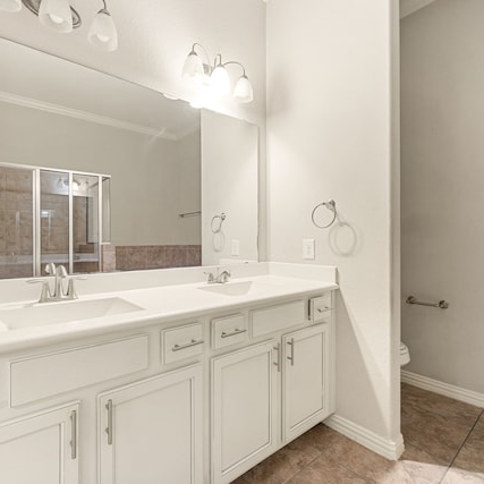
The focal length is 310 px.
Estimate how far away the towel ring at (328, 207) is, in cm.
183.7
